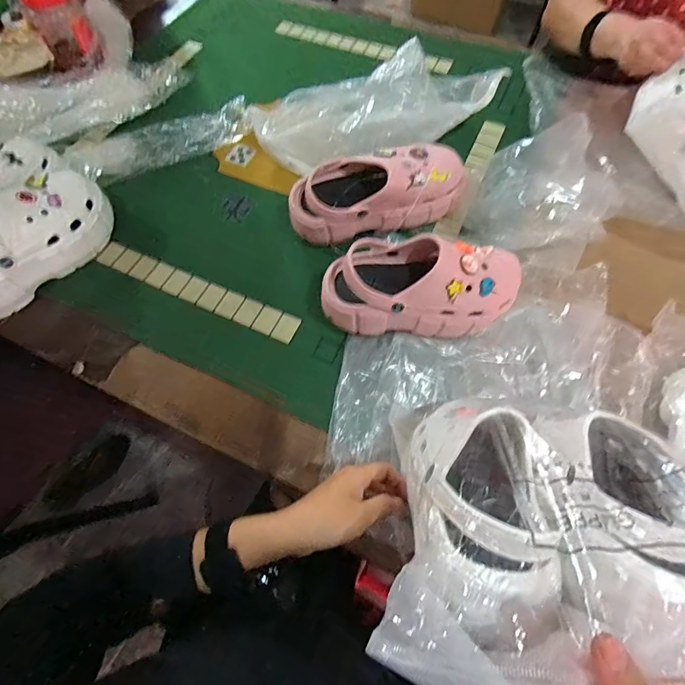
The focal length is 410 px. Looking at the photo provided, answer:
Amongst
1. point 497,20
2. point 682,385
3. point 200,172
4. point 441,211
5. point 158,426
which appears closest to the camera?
point 682,385

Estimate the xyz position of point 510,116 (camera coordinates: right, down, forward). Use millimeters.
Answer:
(304, -410, 742)

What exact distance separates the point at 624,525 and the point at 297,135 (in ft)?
2.166

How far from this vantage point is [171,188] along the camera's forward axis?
671 millimetres

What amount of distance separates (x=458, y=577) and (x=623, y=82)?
39.62 inches

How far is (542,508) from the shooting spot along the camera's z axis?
276 mm

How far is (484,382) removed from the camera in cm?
53.5

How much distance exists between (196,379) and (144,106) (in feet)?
1.774

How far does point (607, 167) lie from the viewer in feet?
2.178

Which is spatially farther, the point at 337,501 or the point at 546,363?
the point at 546,363

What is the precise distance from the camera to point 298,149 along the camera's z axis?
0.672 meters

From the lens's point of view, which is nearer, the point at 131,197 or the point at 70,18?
the point at 131,197

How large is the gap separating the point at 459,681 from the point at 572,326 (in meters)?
0.450

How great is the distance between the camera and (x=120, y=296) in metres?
0.588

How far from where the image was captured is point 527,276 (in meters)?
0.582

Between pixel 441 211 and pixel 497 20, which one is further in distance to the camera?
pixel 497 20

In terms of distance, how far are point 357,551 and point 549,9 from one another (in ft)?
3.362

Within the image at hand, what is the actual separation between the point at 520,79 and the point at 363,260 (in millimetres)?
558

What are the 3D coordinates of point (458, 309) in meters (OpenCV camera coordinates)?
(0.143, -0.041, 0.504)

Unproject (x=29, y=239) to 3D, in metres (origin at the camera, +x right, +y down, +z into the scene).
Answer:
(-0.402, -0.133, 0.527)

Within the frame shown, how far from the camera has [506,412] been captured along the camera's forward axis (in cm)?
35.9

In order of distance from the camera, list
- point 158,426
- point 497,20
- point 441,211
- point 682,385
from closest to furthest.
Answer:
point 682,385 < point 441,211 < point 158,426 < point 497,20

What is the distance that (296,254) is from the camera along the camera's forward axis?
0.632 metres
